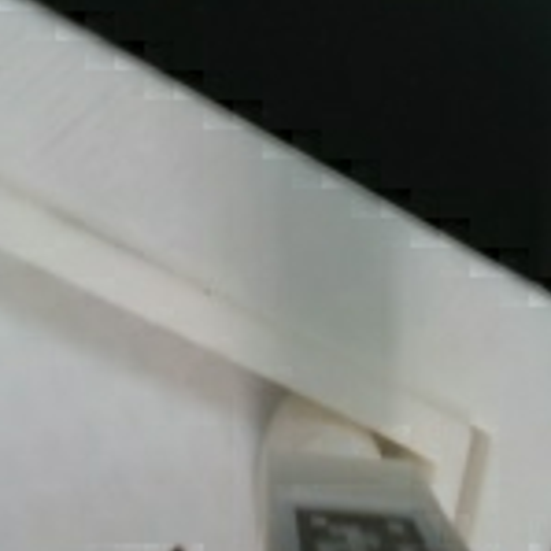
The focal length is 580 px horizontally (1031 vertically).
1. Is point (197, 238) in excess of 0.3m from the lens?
no
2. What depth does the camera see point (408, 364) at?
Roughly 0.124m from the viewpoint.
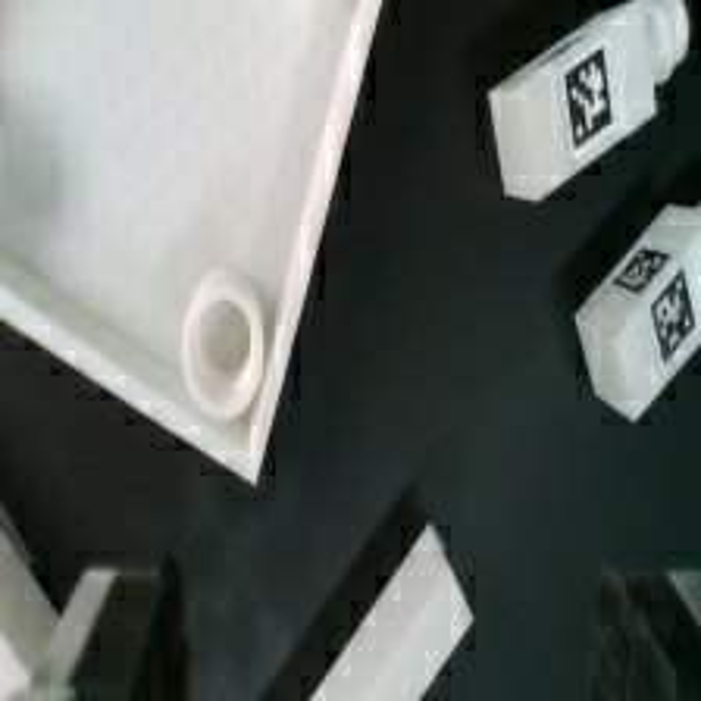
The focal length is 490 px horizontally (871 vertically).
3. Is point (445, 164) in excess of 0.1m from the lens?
yes
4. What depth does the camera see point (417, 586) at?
Roughly 0.244m from the viewpoint.
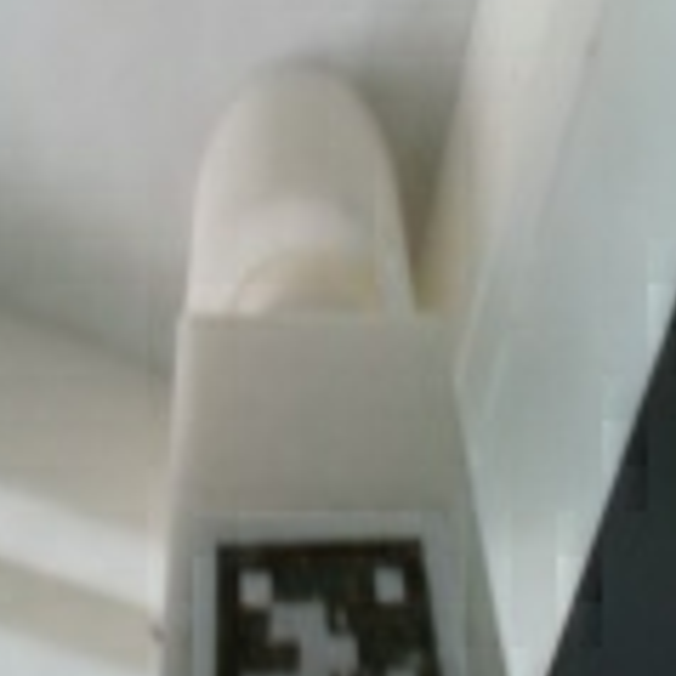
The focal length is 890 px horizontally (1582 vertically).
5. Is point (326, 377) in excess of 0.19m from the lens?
no
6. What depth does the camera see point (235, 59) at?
Roughly 0.133m from the viewpoint.
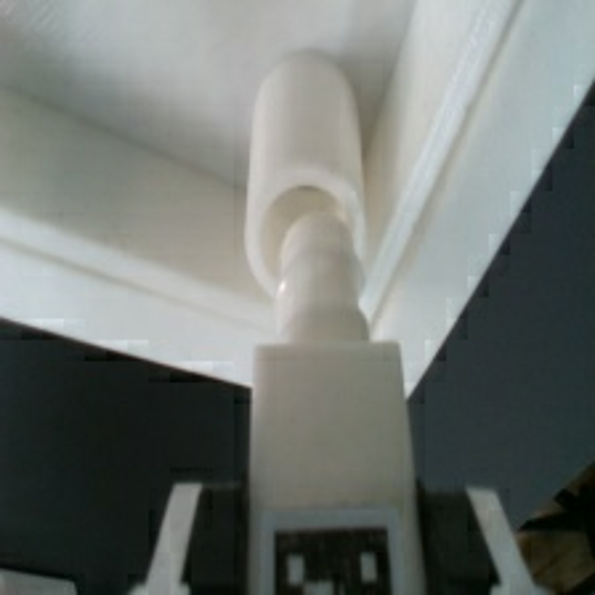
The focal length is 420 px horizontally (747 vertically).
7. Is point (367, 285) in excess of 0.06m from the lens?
yes
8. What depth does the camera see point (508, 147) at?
Roughly 0.095m from the viewpoint.
